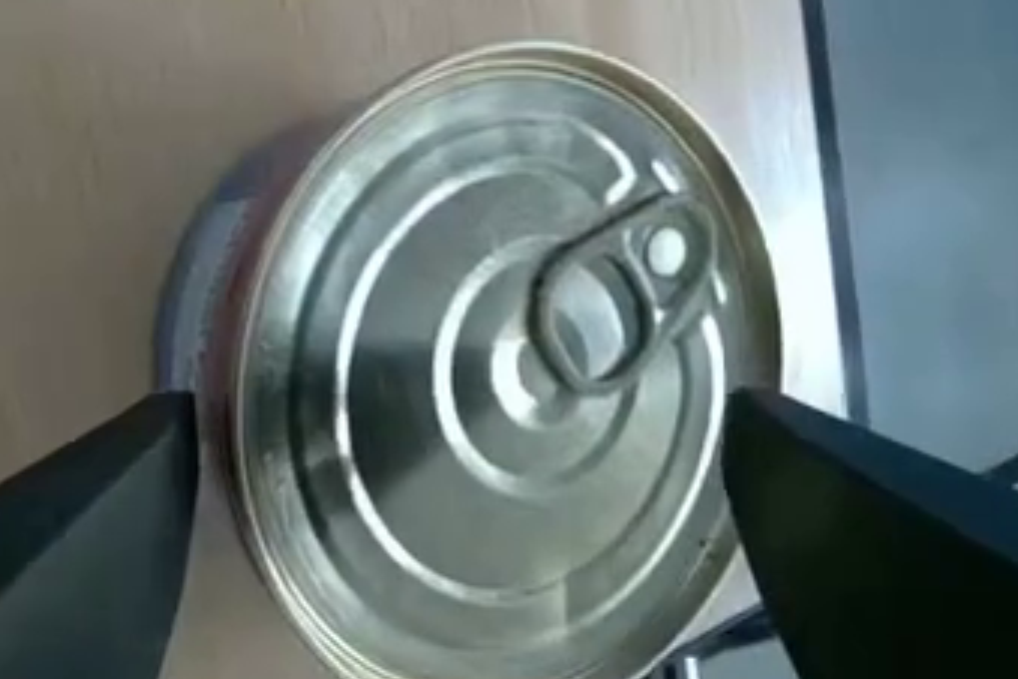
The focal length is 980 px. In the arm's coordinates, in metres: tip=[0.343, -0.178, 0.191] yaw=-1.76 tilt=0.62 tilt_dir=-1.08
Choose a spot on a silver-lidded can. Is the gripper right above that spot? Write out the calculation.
Silver-lidded can: at (499, 374)
Where the gripper would land: (443, 420)
Error right in the image ≈ 0.007 m
Error up in the image ≈ 0.005 m
Image right, in the arm's axes = (cos(yaw), sin(yaw)) = (cos(-1.76), sin(-1.76)) = (-0.188, -0.982)
Image up, in the arm's axes = (-sin(yaw), cos(yaw)) = (0.982, -0.188)
Move = error right · image right + error up · image up = 0.007 · (-0.188, -0.982) + 0.005 · (0.982, -0.188) = (0.004, -0.008) m
New position = tip + move = (0.343, -0.178) + (0.004, -0.008) = (0.347, -0.186) m
Distance to move = √(0.004² + (-0.008)²) = 0.009 m
Lined up (within 0.02 m)? 0.009 < 0.02, so yes
